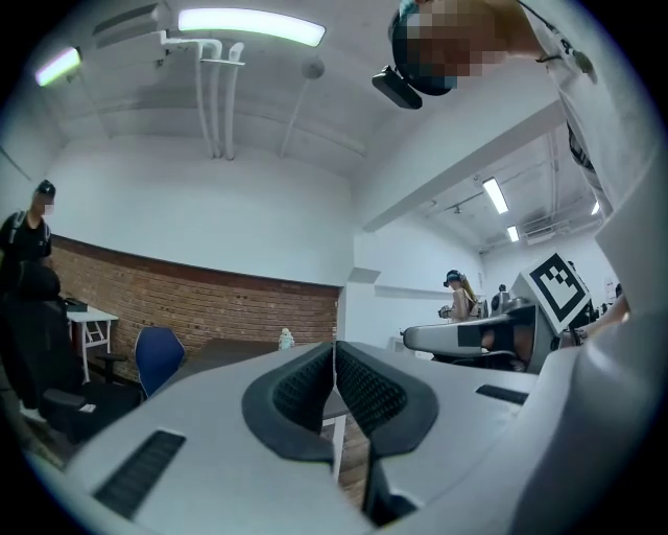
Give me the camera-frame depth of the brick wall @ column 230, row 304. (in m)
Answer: approx. 1.530m
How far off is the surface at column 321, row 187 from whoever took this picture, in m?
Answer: approx. 2.239m
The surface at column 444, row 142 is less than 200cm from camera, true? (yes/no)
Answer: yes
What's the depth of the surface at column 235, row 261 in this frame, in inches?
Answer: approx. 60.0in
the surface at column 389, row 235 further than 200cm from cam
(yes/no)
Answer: yes
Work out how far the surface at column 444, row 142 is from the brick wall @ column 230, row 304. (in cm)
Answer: approx. 261.6cm
